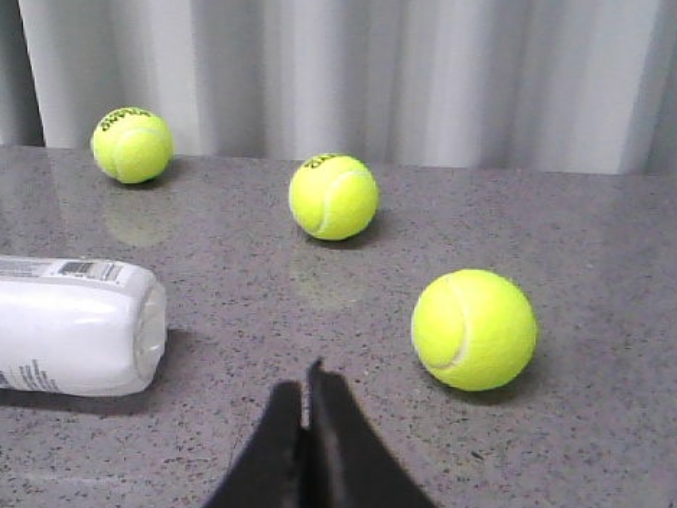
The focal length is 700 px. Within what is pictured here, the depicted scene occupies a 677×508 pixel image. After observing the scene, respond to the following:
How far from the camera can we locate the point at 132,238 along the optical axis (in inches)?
21.62

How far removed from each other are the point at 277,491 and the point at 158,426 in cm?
30.8

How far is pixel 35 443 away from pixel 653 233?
462mm

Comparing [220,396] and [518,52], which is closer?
[220,396]

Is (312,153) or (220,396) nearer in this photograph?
(220,396)

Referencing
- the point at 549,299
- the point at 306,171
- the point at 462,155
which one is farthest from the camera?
the point at 462,155

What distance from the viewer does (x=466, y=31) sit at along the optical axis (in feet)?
2.011

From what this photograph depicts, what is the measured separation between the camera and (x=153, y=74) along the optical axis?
0.670 metres

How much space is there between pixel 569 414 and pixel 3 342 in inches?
11.74

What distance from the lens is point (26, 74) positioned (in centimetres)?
69.3

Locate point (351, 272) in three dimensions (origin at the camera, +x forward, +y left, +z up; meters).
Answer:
(0.508, -0.009, -0.013)

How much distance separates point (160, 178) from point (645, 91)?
0.437 metres

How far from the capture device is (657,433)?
37.3 cm

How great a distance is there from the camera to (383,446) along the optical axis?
0.092m

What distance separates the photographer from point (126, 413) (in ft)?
1.241

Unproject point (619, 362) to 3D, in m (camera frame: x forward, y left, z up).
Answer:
(0.423, -0.163, -0.063)

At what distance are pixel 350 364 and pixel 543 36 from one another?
1.245 feet

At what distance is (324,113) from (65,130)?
26.1cm

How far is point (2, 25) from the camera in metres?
0.660

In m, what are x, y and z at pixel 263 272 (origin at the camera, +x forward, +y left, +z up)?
(0.507, 0.054, -0.013)

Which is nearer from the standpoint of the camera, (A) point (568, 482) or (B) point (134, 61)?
(A) point (568, 482)

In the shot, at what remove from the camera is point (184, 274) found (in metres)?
0.502

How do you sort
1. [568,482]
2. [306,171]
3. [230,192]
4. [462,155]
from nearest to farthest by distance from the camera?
1. [568,482]
2. [306,171]
3. [230,192]
4. [462,155]
